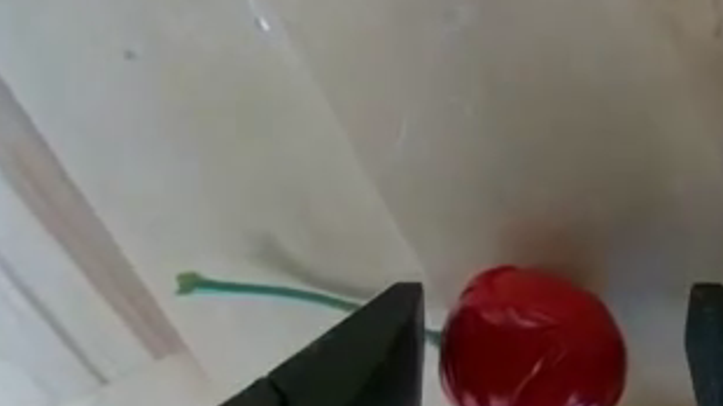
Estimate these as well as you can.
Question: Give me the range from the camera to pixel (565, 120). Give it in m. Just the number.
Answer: 0.107

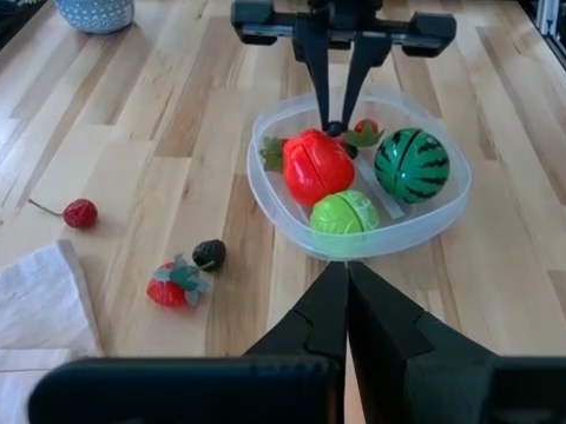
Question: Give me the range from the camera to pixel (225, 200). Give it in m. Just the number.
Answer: 0.354

